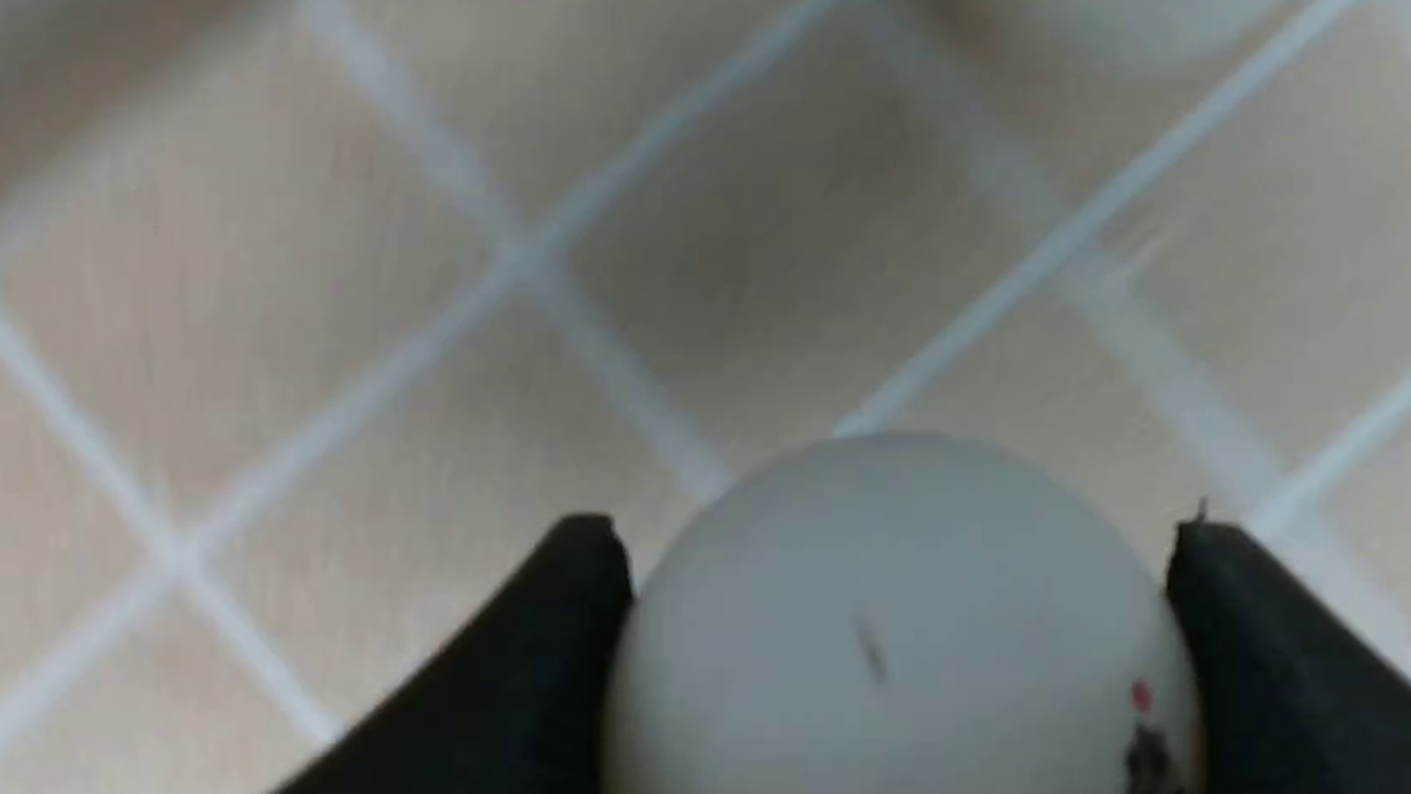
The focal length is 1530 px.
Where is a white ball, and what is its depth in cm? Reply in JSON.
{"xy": [901, 679], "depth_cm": 9.3}
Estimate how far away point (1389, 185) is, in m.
0.190
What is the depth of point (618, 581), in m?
0.109
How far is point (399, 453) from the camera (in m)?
0.181
